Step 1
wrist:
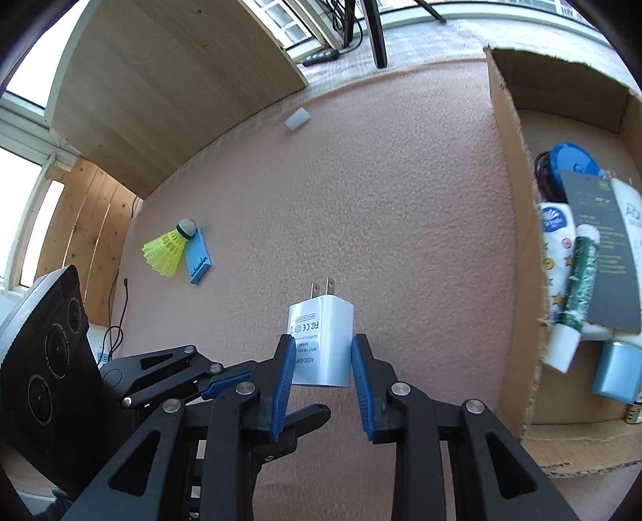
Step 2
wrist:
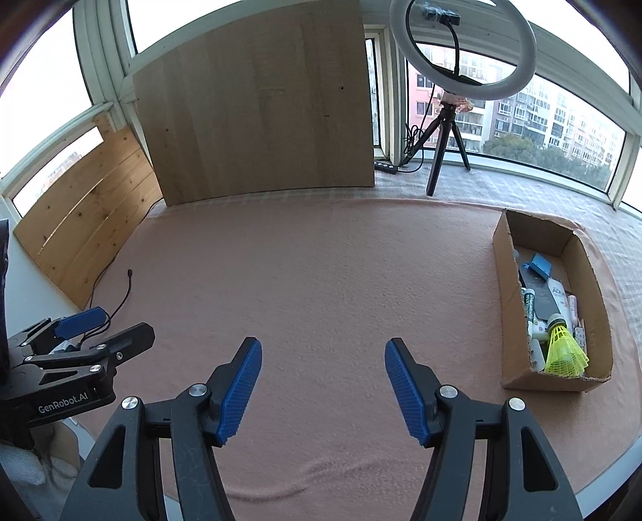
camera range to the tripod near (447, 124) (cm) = 37
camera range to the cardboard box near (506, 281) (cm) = 26
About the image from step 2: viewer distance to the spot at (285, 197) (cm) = 49
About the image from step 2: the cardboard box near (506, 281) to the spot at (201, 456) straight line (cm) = 35
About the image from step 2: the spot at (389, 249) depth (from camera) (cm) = 36
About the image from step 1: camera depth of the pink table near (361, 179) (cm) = 19
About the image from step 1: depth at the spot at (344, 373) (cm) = 11
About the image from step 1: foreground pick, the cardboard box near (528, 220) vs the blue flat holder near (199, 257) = cardboard box
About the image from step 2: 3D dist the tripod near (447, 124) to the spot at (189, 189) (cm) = 61
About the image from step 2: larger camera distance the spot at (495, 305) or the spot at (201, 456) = spot at (495, 305)
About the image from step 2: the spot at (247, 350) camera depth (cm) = 10
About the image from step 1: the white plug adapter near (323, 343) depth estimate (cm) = 11
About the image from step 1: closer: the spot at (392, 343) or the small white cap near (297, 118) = spot at (392, 343)
